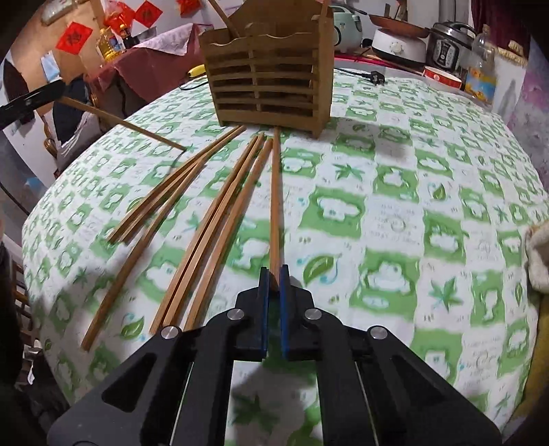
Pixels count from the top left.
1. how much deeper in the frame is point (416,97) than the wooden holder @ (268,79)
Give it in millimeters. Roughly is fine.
Around 108 mm.
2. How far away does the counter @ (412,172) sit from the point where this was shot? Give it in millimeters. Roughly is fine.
Around 169 mm.
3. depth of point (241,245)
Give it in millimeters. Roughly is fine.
Around 144 mm.
